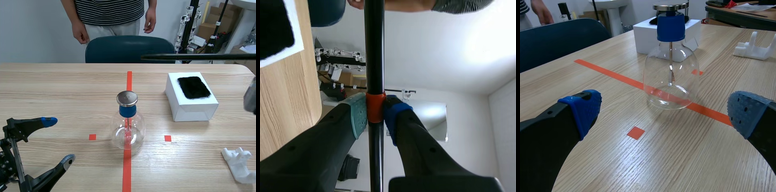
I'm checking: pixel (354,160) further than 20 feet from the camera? No
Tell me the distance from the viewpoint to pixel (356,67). Around 6.3 feet
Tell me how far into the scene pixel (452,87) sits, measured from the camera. Around 8.0 feet
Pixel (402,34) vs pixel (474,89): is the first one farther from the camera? No
